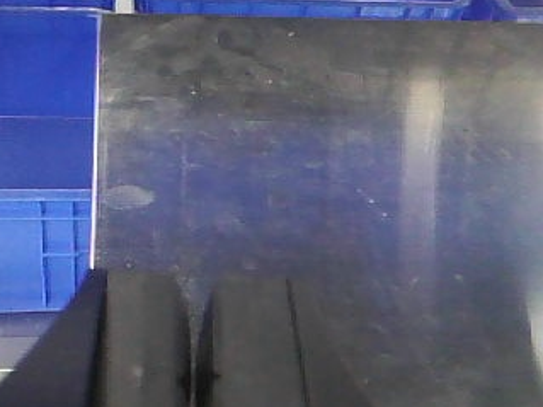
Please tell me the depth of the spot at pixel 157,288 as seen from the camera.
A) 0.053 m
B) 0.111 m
B)
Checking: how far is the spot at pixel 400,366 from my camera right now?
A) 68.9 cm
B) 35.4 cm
B)
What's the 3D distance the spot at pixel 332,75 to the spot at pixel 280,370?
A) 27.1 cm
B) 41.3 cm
B)
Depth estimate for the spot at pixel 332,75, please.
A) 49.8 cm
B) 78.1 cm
A)
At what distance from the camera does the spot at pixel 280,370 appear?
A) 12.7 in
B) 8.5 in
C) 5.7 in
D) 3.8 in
D)
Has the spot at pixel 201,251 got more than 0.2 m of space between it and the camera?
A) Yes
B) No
A)
